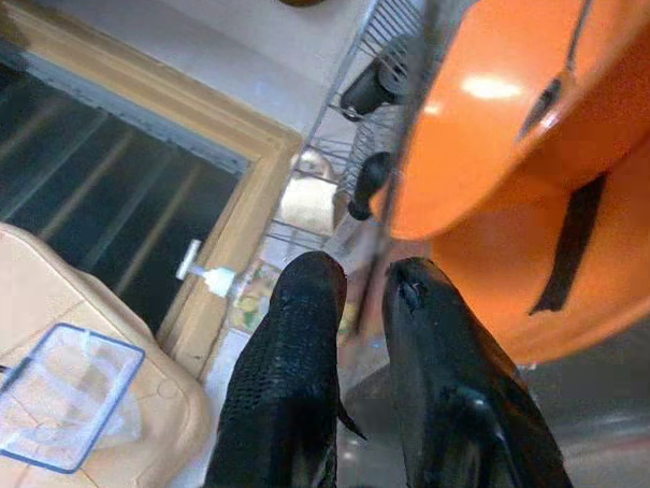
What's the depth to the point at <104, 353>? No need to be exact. I'd estimate 44cm.
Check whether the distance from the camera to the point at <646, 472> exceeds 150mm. Yep.
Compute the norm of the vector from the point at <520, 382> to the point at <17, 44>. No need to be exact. Around 91cm, point to point.
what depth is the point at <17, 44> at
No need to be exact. About 71cm from the camera.
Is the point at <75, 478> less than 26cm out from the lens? Nope.
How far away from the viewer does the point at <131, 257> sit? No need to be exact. The camera is 63cm from the point at <131, 257>.
